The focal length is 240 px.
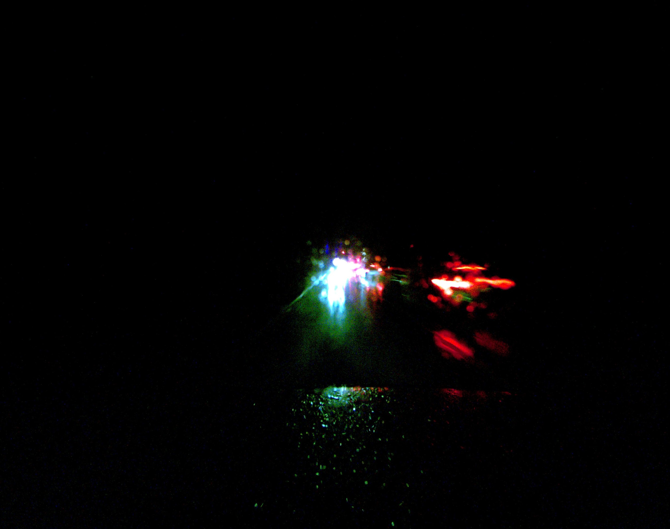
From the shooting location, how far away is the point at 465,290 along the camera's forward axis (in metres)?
6.07

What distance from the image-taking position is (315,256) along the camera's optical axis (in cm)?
5582

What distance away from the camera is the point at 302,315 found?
24.9 feet

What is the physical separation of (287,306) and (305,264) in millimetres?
29354

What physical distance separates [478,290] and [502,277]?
0.68 m

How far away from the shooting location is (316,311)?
840 cm

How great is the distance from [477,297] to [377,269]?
16.8 meters

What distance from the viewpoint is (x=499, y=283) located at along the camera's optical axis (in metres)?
5.79

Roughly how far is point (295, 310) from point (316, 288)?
7240 mm

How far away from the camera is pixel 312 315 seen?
7861 mm

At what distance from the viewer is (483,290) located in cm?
567

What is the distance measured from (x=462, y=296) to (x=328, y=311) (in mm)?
4058

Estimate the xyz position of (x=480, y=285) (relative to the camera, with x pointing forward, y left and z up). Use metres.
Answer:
(5.89, -3.61, -0.46)

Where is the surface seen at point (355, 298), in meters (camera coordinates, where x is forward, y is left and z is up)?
(10.76, -0.90, -1.43)

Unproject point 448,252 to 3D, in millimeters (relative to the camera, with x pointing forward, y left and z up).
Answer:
(54115, -25760, 3361)

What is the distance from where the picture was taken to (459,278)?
19.8 feet

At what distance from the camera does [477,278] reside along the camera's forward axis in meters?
6.01
